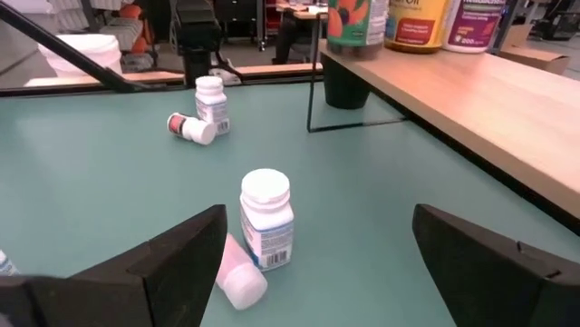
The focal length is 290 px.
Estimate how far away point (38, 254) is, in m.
0.269
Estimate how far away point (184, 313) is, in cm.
7.5
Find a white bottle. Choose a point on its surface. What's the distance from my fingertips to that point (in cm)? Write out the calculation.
Where the fingertips would meet: pixel (319, 214), depth ≈ 10.9 cm
White bottle: pixel (265, 198), depth ≈ 22.7 cm
Forward = object depth − fingertip depth = 22.7 − 10.9 = 11.8 cm
Right of the fingertips ≈ -3.1 cm
Down from the fingertips ≈ 0.8 cm
Straight-line distance = √(forward² + right² + down²) = √(11.8² + (-3.1)² + 0.8²) = 12.2 cm
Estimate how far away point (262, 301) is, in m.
0.244
